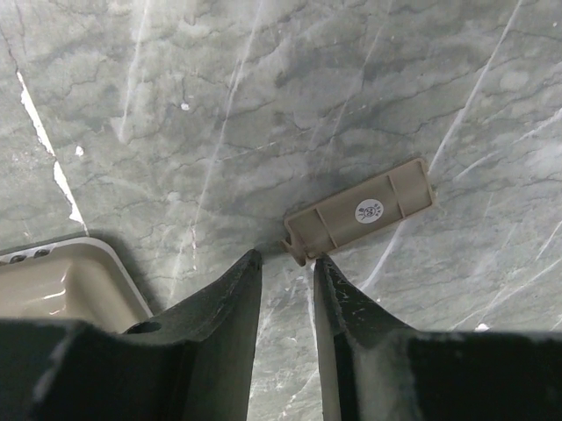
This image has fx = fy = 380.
- distance camera the spot at column 324, row 132
Answer in m. No need to be exact.
- 0.13 m
- For this image, determine the depth of the spot at column 393, row 89. Answer in m. No need to be exact.
- 0.12 m
- Length of the straight line joining the spot at column 468, row 149 and the spot at column 241, row 238, in m? No need to be exact.
- 0.09 m
- From the camera, how far is the spot at column 237, row 210, in m? No need to be exact.
- 0.14 m
- If I'm looking through this camera, how far away is the spot at column 241, row 238, in m? No need to be exact.
- 0.15 m
